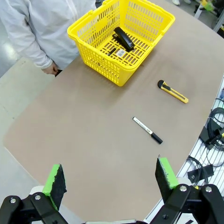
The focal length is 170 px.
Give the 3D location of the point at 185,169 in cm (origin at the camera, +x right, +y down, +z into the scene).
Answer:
(34.8, 26.4, 70.5)

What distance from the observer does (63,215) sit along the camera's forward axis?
118.1 cm

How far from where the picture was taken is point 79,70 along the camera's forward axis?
0.658 m

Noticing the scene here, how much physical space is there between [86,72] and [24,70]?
1.319m

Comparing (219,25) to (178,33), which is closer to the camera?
(178,33)

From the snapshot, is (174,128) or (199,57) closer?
(174,128)

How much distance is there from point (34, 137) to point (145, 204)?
1.502 feet

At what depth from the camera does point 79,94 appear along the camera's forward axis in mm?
625

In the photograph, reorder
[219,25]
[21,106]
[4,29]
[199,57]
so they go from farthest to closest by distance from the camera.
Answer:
[4,29] → [219,25] → [21,106] → [199,57]

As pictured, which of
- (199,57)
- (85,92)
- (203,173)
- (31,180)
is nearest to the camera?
(85,92)

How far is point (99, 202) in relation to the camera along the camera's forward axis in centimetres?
50.8

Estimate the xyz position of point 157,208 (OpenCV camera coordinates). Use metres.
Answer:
(0.207, 0.420, 0.639)

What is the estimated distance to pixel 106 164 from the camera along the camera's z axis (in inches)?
21.73

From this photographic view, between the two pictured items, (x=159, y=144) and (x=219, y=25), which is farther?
(x=219, y=25)

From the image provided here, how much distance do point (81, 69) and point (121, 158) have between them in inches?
14.94

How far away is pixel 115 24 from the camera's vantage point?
0.693 meters

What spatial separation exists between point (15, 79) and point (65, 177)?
148.0 centimetres

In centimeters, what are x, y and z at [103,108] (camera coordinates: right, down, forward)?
(-3.0, -1.4, 61.5)

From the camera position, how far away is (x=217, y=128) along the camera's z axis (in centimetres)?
77.6

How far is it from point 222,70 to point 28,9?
94.2 centimetres

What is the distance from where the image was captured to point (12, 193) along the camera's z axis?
1.205m

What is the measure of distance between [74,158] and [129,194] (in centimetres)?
22.6

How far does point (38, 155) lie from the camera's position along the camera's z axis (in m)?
0.540
